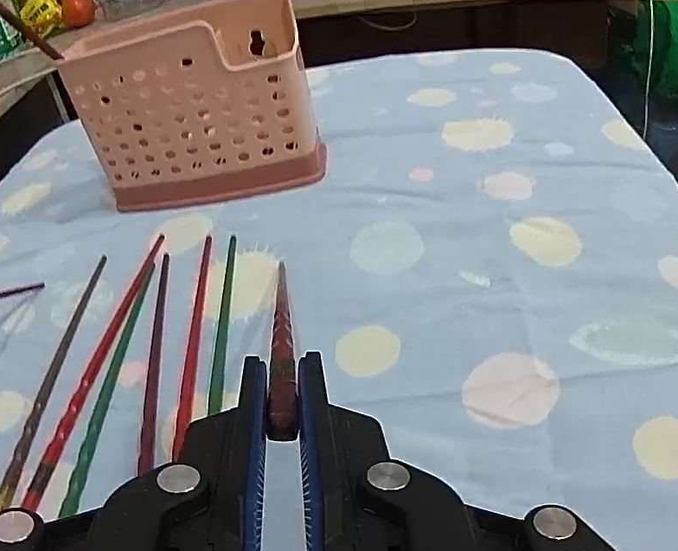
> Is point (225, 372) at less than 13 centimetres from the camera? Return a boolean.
false
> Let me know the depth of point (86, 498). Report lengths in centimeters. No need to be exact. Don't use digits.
twenty-four centimetres
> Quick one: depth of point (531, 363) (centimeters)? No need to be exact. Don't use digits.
twenty-six centimetres
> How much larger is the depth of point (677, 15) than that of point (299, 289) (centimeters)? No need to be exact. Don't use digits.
forty-five centimetres
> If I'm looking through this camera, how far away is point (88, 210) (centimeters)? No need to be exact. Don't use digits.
forty-five centimetres
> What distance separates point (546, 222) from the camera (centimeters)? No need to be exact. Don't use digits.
thirty-three centimetres
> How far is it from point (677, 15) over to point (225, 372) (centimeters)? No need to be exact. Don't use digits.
one hundred one centimetres
